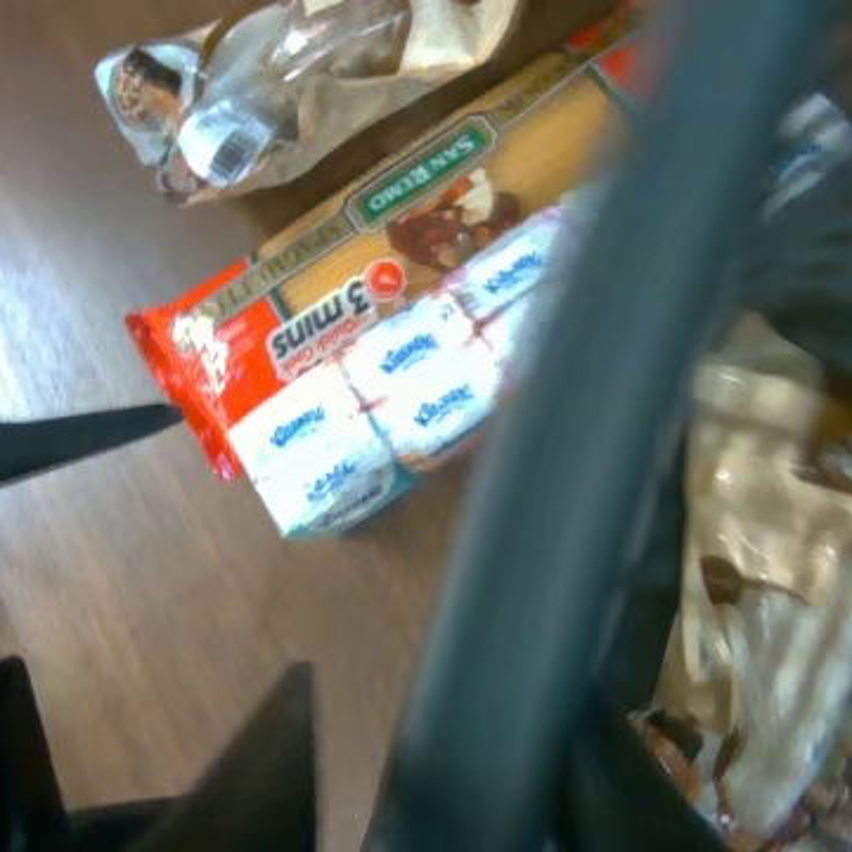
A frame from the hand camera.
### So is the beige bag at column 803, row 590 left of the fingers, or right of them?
Right

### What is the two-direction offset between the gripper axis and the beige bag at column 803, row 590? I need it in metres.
0.135m right, then 0.105m down

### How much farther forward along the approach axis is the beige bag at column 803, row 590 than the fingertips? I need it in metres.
About 0.164m

